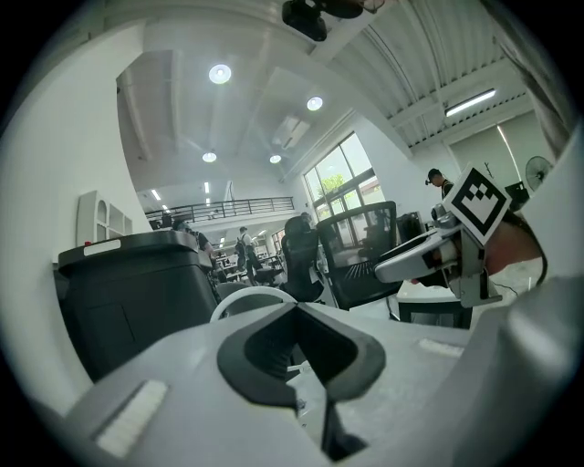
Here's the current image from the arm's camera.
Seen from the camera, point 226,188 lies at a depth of 628 centimeters.
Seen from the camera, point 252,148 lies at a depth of 541 centimeters.
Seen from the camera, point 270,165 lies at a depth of 681 centimeters.
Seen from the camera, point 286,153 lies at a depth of 595 centimeters.
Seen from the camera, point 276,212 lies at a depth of 676 centimeters.
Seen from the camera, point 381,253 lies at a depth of 77 centimeters.
